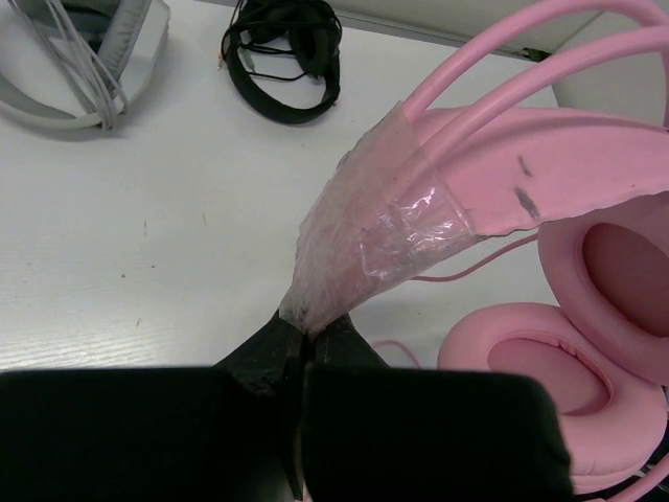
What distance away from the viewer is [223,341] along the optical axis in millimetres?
449

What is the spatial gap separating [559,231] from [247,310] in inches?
13.82

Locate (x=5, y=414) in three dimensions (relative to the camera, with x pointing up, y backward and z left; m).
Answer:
(-0.013, -0.032, 0.026)

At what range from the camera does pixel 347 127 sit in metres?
0.599

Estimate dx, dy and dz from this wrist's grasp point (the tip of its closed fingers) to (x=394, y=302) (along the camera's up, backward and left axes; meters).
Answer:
(-0.048, -0.402, -0.086)

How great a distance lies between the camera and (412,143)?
96 mm

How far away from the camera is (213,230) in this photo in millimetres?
477

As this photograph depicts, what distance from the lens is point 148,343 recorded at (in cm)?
41.9

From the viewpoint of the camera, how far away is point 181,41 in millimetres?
526

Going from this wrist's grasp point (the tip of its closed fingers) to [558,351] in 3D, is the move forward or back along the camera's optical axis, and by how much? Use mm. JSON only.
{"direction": "forward", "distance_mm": 67}

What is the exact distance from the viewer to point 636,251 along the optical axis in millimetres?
166

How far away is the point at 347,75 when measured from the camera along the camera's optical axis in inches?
24.63

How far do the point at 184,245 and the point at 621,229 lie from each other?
1.344 feet

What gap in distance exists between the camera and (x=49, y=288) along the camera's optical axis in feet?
1.299

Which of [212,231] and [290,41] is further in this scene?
[290,41]

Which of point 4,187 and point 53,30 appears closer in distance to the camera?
point 4,187

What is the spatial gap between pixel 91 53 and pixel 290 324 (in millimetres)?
430

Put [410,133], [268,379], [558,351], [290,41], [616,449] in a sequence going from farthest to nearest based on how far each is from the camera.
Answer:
[290,41]
[558,351]
[616,449]
[410,133]
[268,379]

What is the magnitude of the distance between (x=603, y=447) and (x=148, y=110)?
523 millimetres

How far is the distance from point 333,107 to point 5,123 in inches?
15.41

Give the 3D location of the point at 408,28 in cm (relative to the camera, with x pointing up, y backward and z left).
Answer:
(39.9, -72.0, -13.0)

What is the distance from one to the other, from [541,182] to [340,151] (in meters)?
0.502

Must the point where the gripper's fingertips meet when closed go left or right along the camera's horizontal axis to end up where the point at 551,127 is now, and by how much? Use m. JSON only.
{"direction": "right", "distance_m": 0.062}

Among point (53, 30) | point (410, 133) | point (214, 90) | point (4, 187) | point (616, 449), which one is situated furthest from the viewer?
point (214, 90)

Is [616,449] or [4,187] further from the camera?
[4,187]

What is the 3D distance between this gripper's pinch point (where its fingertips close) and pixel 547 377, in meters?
0.135

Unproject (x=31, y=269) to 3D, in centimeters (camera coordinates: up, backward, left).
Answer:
(-1.4, -39.4, 29.4)
